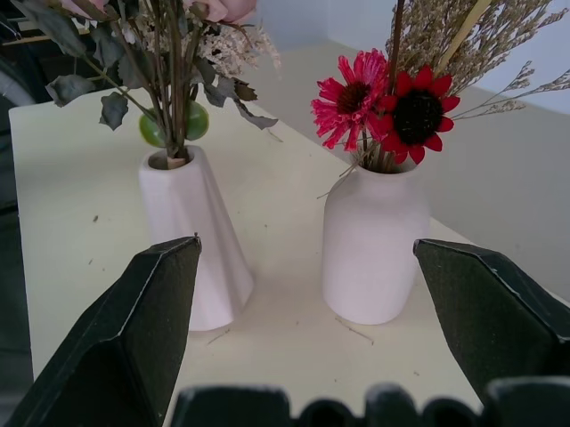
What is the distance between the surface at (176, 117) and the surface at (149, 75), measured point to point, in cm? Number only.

2.8

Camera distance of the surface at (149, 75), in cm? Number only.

19.5

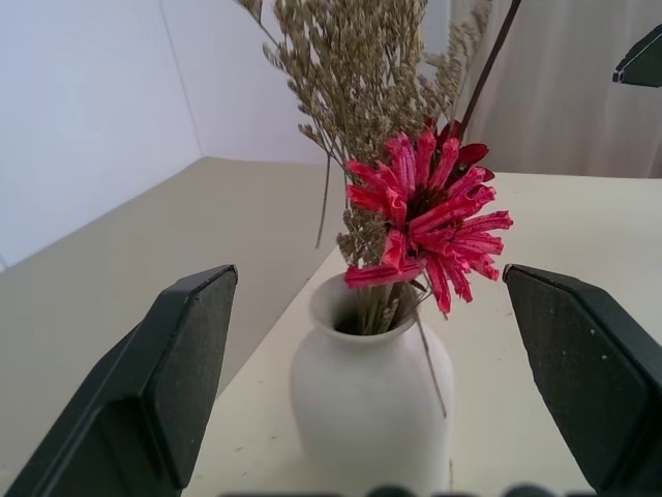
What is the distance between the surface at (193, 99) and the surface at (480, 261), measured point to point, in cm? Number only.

79.7

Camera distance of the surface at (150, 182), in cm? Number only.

73.4

